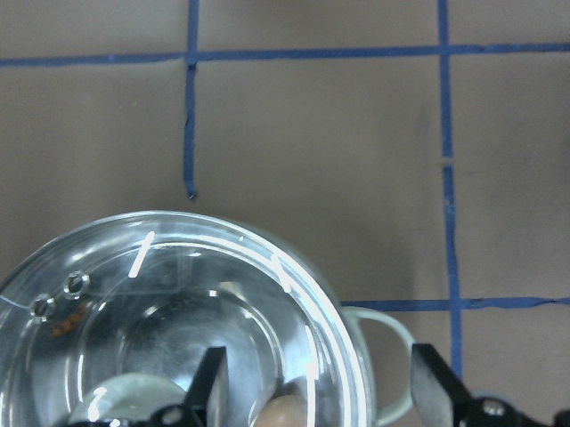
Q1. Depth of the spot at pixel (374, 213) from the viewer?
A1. 38 centimetres.

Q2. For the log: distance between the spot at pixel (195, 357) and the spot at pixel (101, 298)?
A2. I'd say 9 centimetres.

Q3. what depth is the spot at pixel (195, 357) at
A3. It's 33 centimetres away.

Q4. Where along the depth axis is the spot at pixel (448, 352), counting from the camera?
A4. The spot at pixel (448, 352) sits about 37 centimetres away.

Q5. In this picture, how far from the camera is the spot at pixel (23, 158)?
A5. Looks like 39 centimetres.

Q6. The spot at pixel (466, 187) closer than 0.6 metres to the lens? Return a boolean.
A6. true

